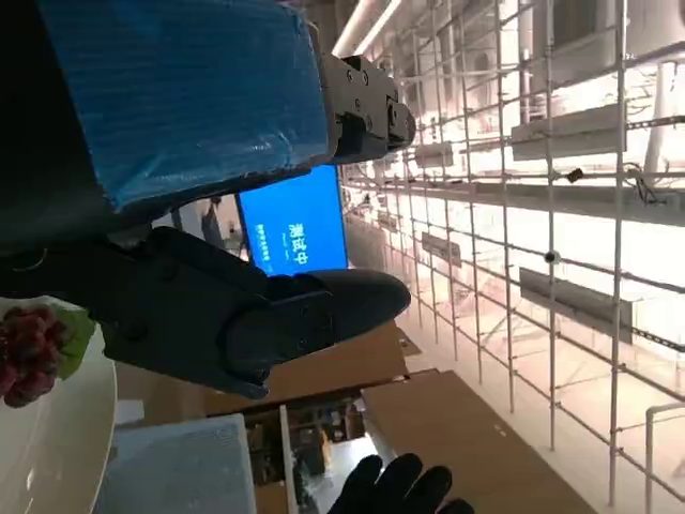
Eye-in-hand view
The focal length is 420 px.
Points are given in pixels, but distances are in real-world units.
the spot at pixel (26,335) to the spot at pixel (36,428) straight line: 9.3 cm
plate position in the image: (43,429)
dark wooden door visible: nope
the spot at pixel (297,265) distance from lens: 161.6 cm
